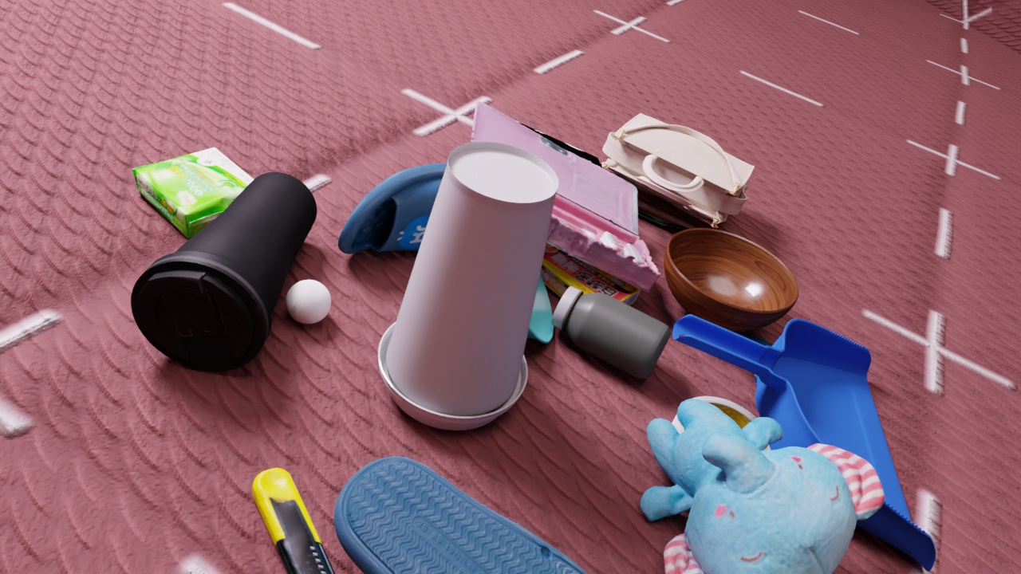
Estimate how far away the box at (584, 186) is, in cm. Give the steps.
Edges: (479, 104), (648, 289)
Physical span parallel to the image plane ≈ 27.4 cm
Span in the image = √((648 - 479)² + (289 - 104)²) = 251 px
Focal length ≈ 730 px
Depth = focal length × physical span / span in the image = 730 × 27.4 / 251 = 79.7 cm
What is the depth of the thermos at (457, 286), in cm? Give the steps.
Edges: (490, 142), (444, 430)
Physical span parallel to the image plane ≈ 23.5 cm
Span in the image = √((490 - 444)² + (430 - 142)²) = 292 px
Depth = focal length × physical span / span in the image = 730 × 23.5 / 292 = 58.8 cm
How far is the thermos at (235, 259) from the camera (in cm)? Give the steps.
Edges: (142, 334), (313, 195)
Physical span parallel to the image plane ≈ 19.7 cm
Span in the image = √((313 - 142)² + (334 - 195)²) = 220 px
Depth = focal length × physical span / span in the image = 730 × 19.7 / 220 = 65.4 cm
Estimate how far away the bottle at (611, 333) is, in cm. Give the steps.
Edges: (557, 304), (660, 355)
Physical span parallel to the image plane ≈ 11.3 cm
Span in the image = √((660 - 557)² + (355 - 304)²) = 115 px
Depth = focal length × physical span / span in the image = 730 × 11.3 / 115 = 71.7 cm
